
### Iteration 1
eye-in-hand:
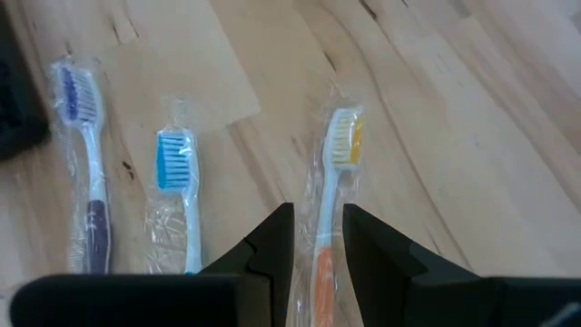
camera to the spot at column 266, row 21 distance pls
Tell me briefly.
About 6.5 in.
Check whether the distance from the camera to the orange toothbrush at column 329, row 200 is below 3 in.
no

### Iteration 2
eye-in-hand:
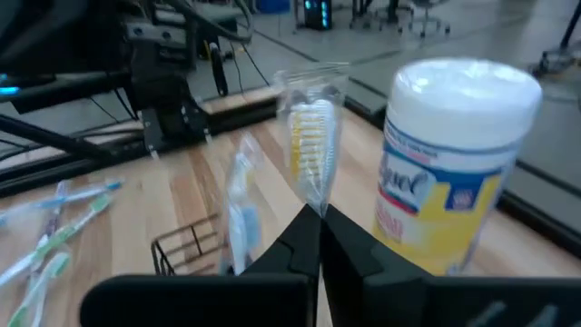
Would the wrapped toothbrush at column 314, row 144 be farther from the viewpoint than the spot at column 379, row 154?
no
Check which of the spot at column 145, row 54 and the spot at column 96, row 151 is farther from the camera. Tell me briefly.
The spot at column 96, row 151, I'd say.
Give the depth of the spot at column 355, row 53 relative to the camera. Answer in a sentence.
That's 146.5 in.
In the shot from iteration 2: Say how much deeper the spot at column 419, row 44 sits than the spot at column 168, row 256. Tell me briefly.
Estimated 134.8 in.
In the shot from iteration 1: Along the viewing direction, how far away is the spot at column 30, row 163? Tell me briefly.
Around 5.7 in.

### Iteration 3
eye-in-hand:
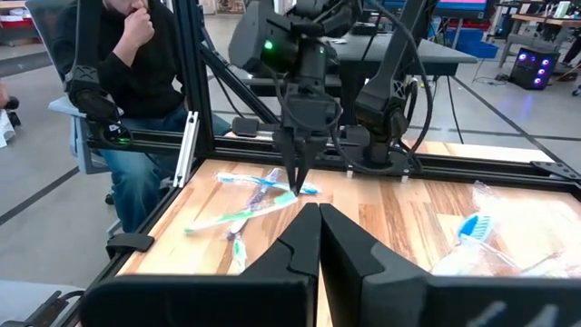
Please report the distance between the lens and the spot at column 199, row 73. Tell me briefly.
Looks like 21.2 in.

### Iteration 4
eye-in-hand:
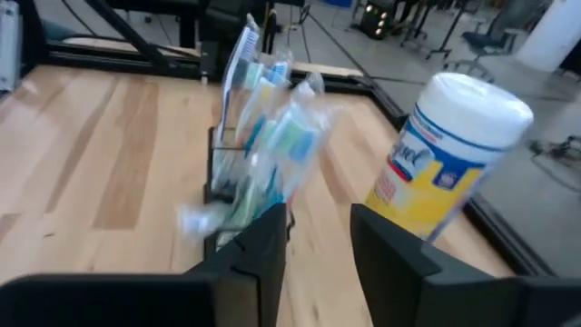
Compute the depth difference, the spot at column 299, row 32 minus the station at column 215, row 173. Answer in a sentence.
The spot at column 299, row 32 sits 149.1 in further back.
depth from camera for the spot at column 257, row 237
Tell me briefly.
Somewhere near 3.0 in.
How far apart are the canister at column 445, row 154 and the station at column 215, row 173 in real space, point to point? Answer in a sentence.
It comes to 9.9 in.
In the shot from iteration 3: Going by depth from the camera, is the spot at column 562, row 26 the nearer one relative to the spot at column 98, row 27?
no
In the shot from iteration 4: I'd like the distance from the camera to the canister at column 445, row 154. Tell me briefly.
Roughly 11.8 in from the viewpoint.
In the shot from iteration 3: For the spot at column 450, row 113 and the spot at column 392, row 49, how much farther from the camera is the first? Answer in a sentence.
The gap is 106.7 in.
